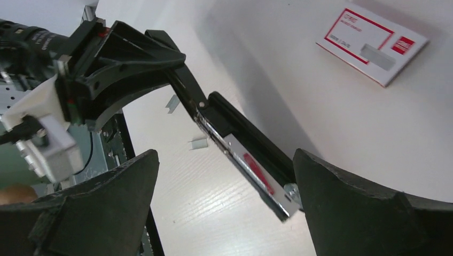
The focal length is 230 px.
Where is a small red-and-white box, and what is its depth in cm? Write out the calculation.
Pixel: (376, 45)
Edges: (335, 17), (406, 63)
Size in pixels = sqrt((406 - 335)**2 + (63 - 17)**2) = 85 px
Physical size ~ 6.5 cm
Depth = focal length * physical size / size in pixels = 230 * 6.5 / 85 = 17.6 cm
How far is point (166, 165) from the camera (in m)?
0.403
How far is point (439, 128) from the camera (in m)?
0.158
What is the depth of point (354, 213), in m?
0.079
